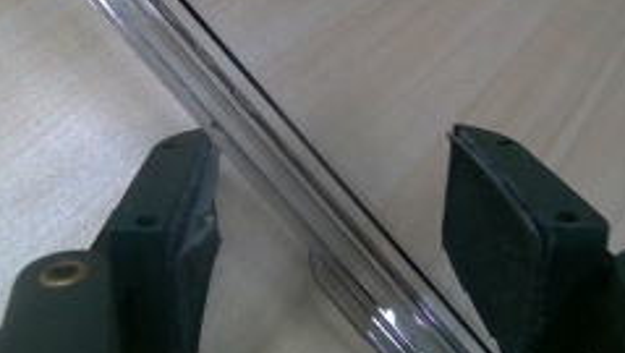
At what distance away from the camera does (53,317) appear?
0.186ft

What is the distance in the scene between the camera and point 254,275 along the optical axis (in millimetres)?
114

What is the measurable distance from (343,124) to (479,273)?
5.3cm

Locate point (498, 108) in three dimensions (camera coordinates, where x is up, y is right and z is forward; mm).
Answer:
(17, 47, 146)

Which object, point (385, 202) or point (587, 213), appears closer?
point (587, 213)

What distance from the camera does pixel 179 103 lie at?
0.388 feet

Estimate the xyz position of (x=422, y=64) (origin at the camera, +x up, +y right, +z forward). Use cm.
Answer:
(2.8, 2.7, 14.2)

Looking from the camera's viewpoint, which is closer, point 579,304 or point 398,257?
point 579,304

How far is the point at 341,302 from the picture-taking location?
118 millimetres

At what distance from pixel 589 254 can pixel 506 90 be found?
8.6cm

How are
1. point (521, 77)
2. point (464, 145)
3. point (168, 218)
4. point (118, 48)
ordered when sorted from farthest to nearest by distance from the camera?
point (521, 77) > point (118, 48) > point (464, 145) > point (168, 218)

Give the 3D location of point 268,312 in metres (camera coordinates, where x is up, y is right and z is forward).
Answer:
(-0.026, -0.009, 0.113)

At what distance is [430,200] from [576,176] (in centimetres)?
4.3

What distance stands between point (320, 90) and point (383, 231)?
0.035m

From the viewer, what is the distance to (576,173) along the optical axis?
0.148m

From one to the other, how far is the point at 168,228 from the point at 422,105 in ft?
0.285

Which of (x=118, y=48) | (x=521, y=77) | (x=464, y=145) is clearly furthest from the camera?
(x=521, y=77)

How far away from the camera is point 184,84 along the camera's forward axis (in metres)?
0.120

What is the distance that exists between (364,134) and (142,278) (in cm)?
7.4

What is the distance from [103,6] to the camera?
0.118 metres

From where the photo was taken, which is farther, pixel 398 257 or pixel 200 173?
pixel 398 257

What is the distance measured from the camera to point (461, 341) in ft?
0.379

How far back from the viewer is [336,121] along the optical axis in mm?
130
